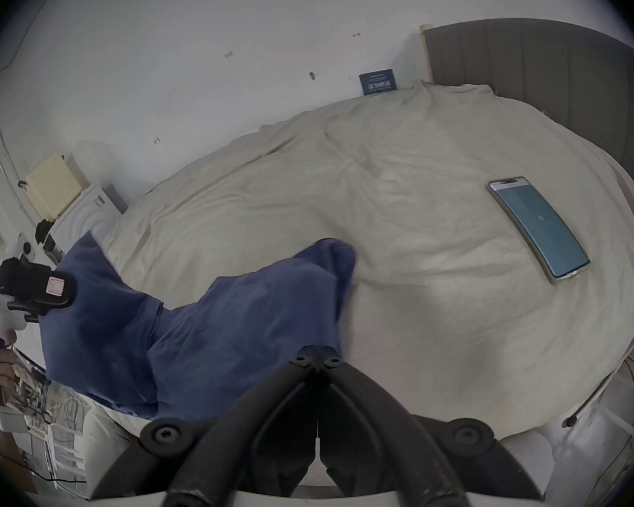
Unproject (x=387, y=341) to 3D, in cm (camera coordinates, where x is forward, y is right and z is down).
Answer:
(16.1, 5.7, 7.2)

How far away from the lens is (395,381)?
138 millimetres

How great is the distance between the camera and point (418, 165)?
0.978ft

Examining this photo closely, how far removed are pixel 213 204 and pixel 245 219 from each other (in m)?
0.146

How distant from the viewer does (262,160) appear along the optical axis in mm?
510

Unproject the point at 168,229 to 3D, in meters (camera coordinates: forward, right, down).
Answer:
(0.456, -0.368, -0.060)

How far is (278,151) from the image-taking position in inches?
20.34

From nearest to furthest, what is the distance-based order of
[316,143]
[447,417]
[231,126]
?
[447,417], [316,143], [231,126]

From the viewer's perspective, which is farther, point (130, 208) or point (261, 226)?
point (130, 208)

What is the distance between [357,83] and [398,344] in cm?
115.8

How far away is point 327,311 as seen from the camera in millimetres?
170

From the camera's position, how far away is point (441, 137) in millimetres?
329

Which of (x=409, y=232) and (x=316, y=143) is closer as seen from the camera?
(x=409, y=232)

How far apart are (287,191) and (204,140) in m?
1.020

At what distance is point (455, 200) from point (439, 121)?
10.86 inches

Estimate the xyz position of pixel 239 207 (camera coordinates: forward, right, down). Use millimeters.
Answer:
(387, -147, -86)

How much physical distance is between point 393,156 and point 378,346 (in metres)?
0.307

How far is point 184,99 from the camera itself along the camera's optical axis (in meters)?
0.832

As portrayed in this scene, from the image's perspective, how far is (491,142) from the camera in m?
0.273

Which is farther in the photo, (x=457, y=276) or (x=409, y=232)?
(x=409, y=232)

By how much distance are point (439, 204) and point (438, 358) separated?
0.185 meters

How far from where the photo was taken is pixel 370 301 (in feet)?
0.622

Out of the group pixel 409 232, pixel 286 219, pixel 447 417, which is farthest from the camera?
pixel 286 219
